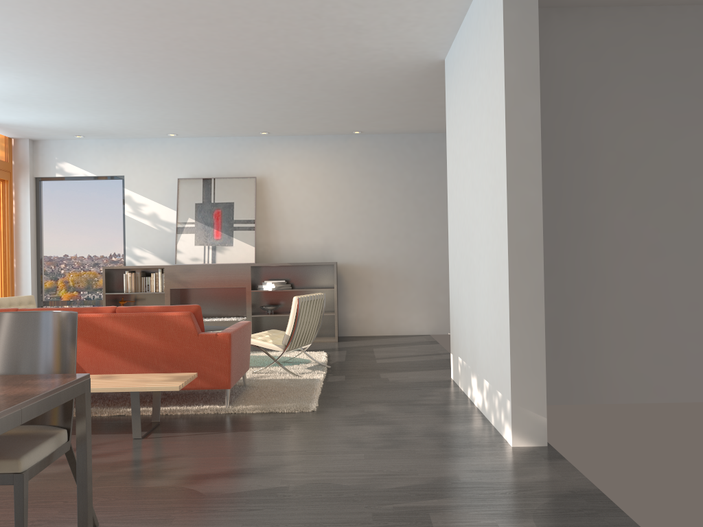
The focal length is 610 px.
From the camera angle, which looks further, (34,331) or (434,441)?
(434,441)

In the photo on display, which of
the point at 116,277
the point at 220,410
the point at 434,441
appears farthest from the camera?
the point at 116,277

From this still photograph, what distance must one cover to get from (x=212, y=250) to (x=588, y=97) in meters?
5.99

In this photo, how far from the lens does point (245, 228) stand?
922 centimetres

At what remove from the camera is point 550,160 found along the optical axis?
4.82m

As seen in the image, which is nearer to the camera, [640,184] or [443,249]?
[640,184]

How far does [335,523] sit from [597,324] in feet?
9.79

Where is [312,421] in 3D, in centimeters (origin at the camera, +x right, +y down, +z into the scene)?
(-28, 119, 445)

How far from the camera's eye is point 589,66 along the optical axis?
4.82 meters

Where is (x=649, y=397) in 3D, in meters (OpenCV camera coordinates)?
(2.35, 1.10, 4.81)

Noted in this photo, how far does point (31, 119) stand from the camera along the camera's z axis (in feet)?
26.6

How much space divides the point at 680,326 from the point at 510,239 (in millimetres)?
2034

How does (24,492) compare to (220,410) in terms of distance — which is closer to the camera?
(24,492)

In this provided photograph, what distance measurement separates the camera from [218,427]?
435 centimetres

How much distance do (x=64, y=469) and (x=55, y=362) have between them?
44.6 inches

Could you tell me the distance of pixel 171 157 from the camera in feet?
31.2

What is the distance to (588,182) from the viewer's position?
15.8 feet

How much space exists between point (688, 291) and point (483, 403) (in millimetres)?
1885

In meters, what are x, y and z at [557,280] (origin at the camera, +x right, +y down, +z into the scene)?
(1.63, 0.18, 4.81)

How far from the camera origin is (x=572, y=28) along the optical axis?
190 inches

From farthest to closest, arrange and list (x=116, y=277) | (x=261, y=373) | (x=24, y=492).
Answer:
(x=116, y=277) > (x=261, y=373) > (x=24, y=492)

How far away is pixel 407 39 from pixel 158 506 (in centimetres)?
429

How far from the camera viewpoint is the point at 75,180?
9.55m
